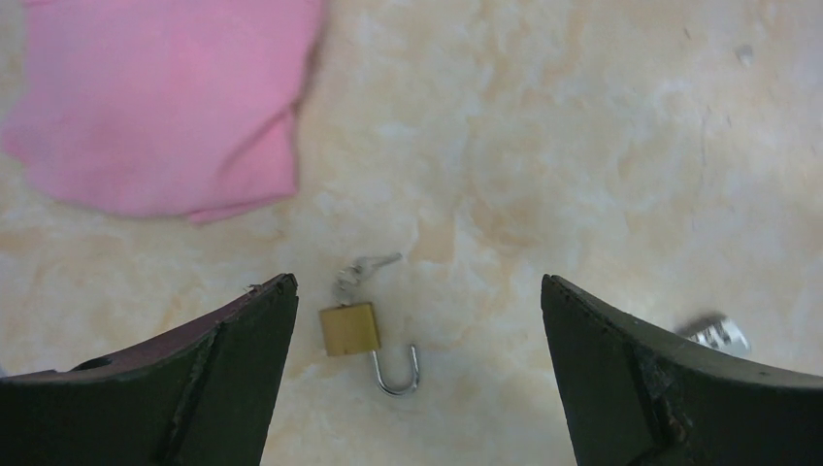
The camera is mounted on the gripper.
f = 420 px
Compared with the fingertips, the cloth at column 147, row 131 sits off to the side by 0.185 m to the left.
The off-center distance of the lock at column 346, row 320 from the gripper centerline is 0.047 m to the left.
